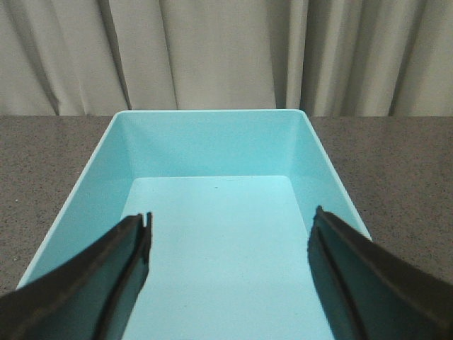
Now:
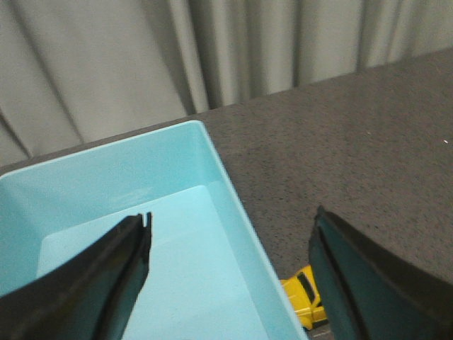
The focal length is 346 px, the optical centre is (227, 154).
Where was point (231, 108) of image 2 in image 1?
[322, 119]
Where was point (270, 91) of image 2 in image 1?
[363, 114]
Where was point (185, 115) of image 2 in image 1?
hidden
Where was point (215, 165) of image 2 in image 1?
[317, 151]
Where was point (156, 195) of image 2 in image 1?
[239, 172]
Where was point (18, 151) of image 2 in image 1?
[125, 105]
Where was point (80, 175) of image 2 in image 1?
[183, 131]
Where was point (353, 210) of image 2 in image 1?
[442, 241]
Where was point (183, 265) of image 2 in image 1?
[258, 239]
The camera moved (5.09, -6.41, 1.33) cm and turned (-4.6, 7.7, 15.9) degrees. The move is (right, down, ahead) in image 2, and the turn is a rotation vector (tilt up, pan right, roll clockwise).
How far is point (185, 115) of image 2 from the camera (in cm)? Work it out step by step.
In image 1: hidden, so can't triangulate
Depth ≈ 64.4 cm
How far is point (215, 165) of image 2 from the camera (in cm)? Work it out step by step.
In image 1: (317, 151)
Lens distortion: small
Without the rotation = (317, 151) rotated by (4.6, -7.7, -15.9) degrees = (262, 106)
Parallax in y = 106 - 165 = -59 px
Pixels from centre = 106 - 154 = -48 px
Depth = (focal length × move down - pixels from centre × move ahead) / parallax = (346 × (-6.41) - (-48) × 1.33) / (-59) = (-2217.86 - (-63.84)) / (-59) = -2154.02 / (-59) = 36.5 cm
